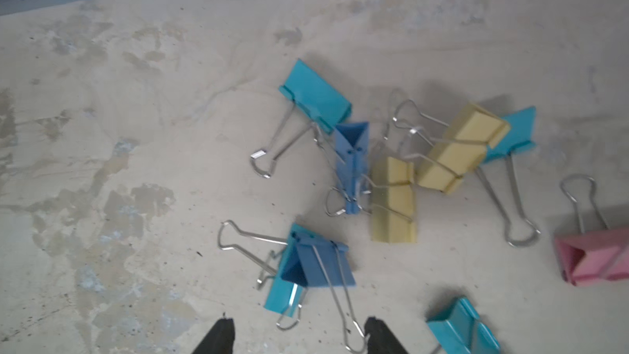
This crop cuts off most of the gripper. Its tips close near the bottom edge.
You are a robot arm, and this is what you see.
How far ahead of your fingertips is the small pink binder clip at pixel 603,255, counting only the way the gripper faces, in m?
The small pink binder clip at pixel 603,255: 0.054m.
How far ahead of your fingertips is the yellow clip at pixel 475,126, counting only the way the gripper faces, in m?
The yellow clip at pixel 475,126: 0.084m.
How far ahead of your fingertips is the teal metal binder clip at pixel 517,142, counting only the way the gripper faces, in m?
The teal metal binder clip at pixel 517,142: 0.105m.
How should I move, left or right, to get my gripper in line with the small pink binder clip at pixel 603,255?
Right, that's it.
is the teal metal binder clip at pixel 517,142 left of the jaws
No
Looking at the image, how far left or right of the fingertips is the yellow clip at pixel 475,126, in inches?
Roughly 3.8in to the right for the yellow clip at pixel 475,126.
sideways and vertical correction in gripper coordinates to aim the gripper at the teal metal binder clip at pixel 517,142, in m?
The sideways and vertical offset from the gripper's axis to the teal metal binder clip at pixel 517,142 is 0.141m to the right and 0.035m up.
